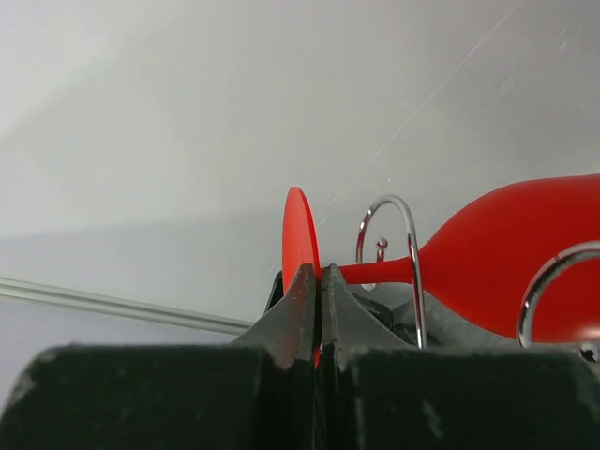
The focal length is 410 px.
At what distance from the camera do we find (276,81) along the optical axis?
0.379m

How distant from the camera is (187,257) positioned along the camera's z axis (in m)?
0.698

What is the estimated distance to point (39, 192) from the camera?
1.850 ft

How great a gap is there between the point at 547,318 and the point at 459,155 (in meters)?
0.322

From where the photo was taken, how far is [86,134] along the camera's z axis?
461mm

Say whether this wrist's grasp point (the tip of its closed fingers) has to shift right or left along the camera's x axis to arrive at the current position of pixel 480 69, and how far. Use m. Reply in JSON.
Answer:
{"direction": "right", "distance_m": 0.152}

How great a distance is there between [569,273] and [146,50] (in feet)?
1.190

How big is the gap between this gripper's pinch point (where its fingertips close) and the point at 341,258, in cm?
52.6

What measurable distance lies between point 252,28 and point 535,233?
28.0 cm

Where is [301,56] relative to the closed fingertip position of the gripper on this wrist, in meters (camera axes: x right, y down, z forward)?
(-0.006, -0.165, 0.206)

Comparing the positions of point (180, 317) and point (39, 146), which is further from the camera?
point (180, 317)

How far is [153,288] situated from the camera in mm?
819

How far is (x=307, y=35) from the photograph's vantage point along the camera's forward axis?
0.337 m

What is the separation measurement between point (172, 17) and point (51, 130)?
0.221 metres

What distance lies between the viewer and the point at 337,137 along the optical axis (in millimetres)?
436

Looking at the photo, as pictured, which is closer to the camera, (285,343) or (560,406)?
(560,406)

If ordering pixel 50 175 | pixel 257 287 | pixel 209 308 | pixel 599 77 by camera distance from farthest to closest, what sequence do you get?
pixel 209 308, pixel 257 287, pixel 50 175, pixel 599 77

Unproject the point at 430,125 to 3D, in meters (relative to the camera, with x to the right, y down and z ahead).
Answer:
(0.134, -0.102, 0.407)

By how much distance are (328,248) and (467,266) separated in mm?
490

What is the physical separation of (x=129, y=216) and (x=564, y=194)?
0.564m

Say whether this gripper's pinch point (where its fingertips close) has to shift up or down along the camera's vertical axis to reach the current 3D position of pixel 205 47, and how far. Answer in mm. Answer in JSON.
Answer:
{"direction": "up", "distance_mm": 171}

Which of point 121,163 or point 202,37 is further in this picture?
point 121,163

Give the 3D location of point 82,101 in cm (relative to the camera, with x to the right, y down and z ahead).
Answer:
(-21.9, -12.4, 42.0)

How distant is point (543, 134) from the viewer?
402mm

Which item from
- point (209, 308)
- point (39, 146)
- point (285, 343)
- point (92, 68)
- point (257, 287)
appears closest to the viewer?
point (285, 343)

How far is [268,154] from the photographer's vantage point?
1.530 feet

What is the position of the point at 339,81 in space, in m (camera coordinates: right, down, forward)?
(0.037, -0.133, 0.373)
